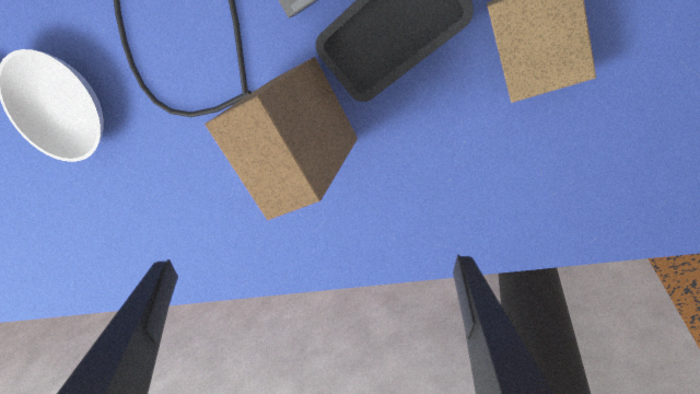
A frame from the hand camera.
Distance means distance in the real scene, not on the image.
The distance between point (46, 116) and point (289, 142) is 30.1 cm.
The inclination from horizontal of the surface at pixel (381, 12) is 0 deg.
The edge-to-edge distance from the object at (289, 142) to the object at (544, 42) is 11.8 cm.
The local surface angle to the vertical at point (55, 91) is 90 deg.
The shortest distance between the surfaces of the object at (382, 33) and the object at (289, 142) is 0.9 cm.
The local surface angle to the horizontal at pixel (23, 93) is 46 deg.
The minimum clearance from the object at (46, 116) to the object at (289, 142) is 15.4 cm.
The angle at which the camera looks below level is 58 deg.
